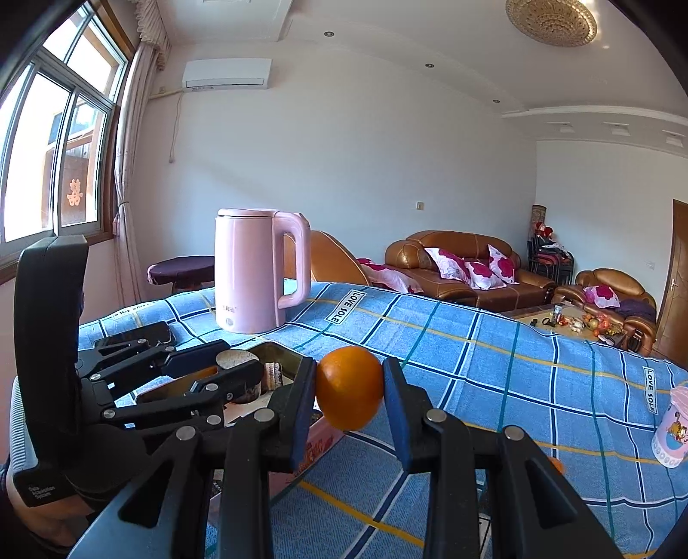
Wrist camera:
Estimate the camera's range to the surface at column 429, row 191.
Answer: The camera is 268.5 cm from the surface at column 429, row 191.
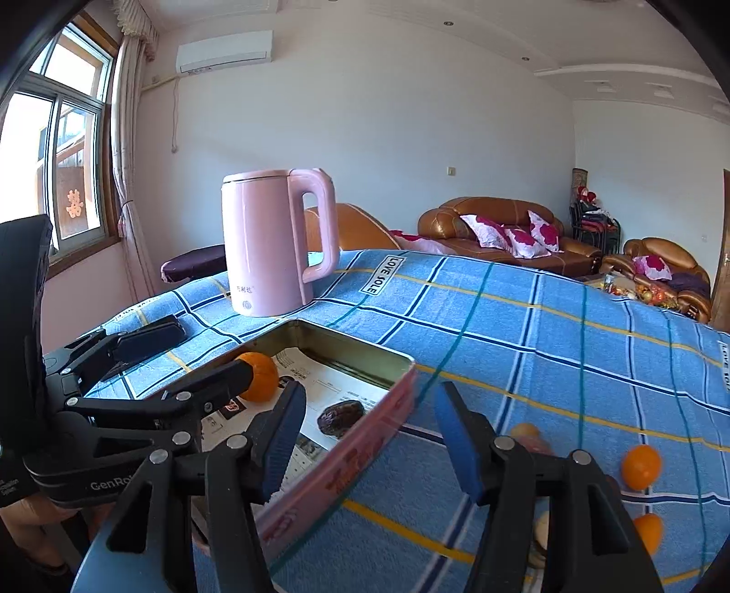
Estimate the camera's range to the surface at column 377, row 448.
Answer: The camera is 18.3 cm from the surface at column 377, row 448.
